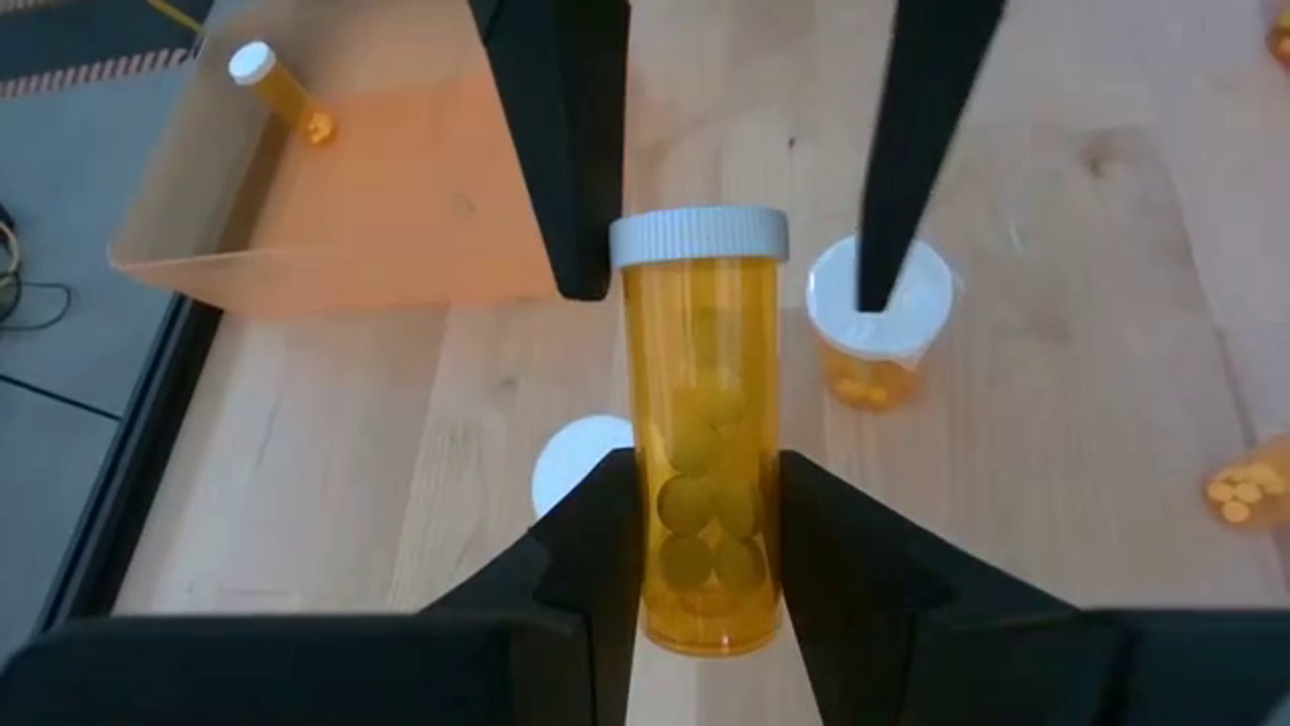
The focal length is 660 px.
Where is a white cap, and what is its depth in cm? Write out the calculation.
Position in the image: (696, 232)
Endpoints: (610, 239), (786, 232)
Size in the image = sqrt((786 - 610)^2 + (239 - 232)^2) = 176 px
Real size ≈ 2.4 cm
Depth = focal length * real size / size in the image = 660 * 2.4 / 176 = 9.0 cm
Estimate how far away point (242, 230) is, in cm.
39.9
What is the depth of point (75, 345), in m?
1.742
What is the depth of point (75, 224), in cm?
196.3
